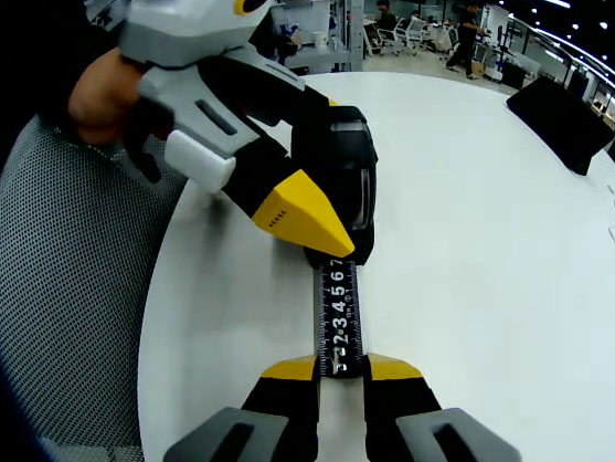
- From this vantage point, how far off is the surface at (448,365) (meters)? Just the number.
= 0.105
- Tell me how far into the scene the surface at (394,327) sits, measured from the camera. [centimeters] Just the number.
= 12.7
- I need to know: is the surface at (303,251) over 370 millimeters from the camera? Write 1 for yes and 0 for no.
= 0
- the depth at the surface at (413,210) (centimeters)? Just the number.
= 17.7
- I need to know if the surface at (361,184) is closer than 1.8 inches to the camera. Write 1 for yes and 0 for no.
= 0
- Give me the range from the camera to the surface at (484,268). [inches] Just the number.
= 5.4
